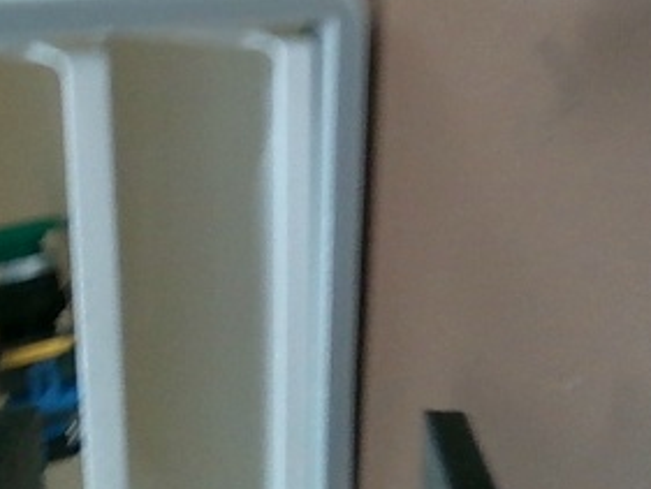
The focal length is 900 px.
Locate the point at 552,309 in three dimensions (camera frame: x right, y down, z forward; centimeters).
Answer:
(5.7, 1.6, 23.1)

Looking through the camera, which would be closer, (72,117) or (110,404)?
(72,117)

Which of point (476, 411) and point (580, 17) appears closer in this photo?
point (580, 17)

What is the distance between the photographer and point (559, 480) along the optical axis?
0.24m

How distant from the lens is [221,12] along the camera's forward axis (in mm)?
251

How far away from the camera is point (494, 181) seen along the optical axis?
243mm

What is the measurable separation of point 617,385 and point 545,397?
0.086 feet

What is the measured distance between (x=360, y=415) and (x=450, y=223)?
0.315 feet

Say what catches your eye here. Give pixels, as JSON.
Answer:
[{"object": "graduation figurine", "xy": [17, 297]}]

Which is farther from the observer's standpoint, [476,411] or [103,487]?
[103,487]

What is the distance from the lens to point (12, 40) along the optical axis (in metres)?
0.22

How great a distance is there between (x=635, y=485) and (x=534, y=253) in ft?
0.19

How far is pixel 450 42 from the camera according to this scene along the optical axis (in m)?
0.25

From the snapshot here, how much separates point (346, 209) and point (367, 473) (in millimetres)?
98

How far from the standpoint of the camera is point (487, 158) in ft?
0.80

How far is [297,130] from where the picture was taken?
28.6 cm

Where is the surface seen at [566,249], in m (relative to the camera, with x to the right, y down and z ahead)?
(0.059, 0.001, 0.224)

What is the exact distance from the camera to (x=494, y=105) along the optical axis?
238 millimetres
